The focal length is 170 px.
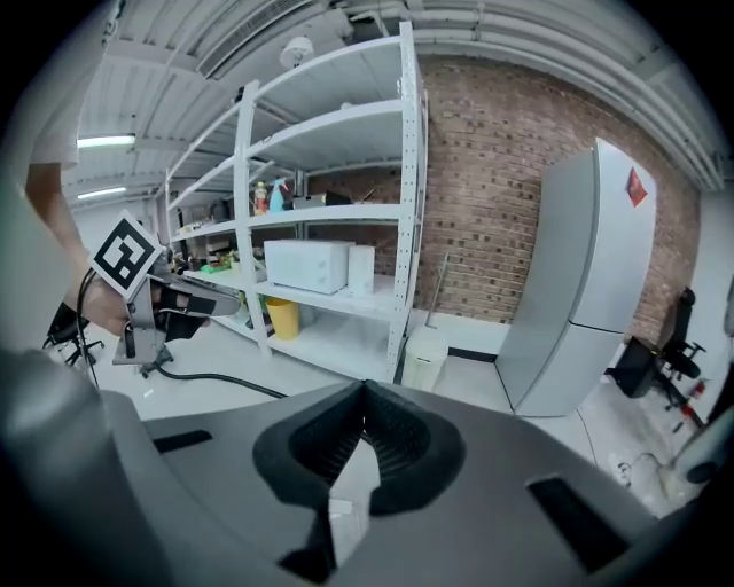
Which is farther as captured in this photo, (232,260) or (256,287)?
(232,260)

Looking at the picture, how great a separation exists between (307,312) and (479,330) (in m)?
1.36

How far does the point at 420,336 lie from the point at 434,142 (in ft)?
4.23

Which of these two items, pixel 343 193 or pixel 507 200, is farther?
pixel 343 193

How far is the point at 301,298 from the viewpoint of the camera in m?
0.89

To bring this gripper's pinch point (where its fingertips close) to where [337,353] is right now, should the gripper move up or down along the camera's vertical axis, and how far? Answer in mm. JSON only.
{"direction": "down", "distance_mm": 305}

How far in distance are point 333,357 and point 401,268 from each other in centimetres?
71.9

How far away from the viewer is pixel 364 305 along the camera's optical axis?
2.547 feet

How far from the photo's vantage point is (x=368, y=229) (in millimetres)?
1295

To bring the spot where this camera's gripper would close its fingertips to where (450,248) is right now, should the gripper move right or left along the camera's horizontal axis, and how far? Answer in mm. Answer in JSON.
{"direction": "right", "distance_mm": 603}

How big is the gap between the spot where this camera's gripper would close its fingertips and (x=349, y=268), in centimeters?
82.0

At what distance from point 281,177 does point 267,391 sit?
5.588ft

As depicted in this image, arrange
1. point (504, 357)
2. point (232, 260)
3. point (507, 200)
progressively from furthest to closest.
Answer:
point (232, 260), point (504, 357), point (507, 200)

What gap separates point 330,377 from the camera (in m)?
1.12

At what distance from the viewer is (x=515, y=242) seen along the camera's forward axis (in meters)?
0.95

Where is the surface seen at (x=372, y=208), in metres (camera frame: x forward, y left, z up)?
(0.599, -0.023, 0.332)

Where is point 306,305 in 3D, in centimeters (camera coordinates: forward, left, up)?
(128.4, 44.8, -5.6)

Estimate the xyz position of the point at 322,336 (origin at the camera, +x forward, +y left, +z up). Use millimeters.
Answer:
(1250, 317, -284)

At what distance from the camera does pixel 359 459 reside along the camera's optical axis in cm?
63.4

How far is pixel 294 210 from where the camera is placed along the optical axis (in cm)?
72.2

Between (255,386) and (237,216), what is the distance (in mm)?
1086

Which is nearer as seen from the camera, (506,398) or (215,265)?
(506,398)

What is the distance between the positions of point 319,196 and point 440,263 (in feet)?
3.03

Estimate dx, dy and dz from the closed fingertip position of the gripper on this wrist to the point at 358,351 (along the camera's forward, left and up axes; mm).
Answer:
(1010, 42, -297)

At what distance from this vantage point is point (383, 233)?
49.79 inches

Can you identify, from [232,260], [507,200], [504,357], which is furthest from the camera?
[232,260]

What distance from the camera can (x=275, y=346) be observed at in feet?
3.76
